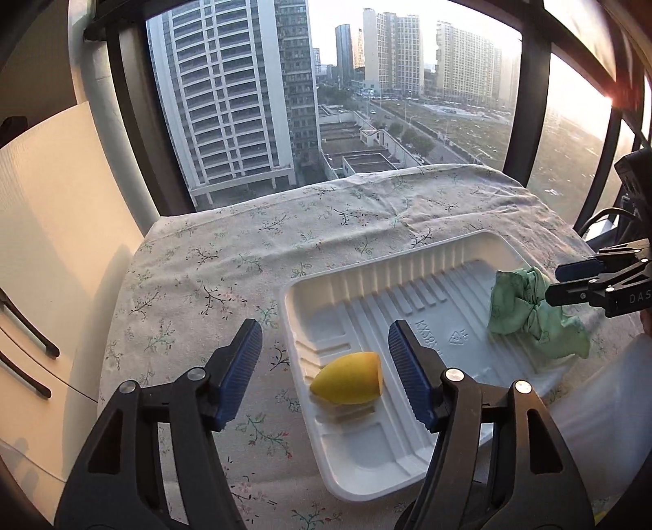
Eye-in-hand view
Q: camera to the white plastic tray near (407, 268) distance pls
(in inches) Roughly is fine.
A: About 10 inches.
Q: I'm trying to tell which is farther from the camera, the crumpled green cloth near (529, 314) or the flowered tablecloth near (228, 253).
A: It's the flowered tablecloth.
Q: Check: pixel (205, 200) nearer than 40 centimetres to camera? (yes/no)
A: no
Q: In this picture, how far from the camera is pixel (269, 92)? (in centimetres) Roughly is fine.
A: Close to 54 centimetres.
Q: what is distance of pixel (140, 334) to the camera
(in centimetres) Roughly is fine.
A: Its depth is about 23 centimetres.
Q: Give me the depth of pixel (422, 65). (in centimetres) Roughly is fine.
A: I'd estimate 52 centimetres.
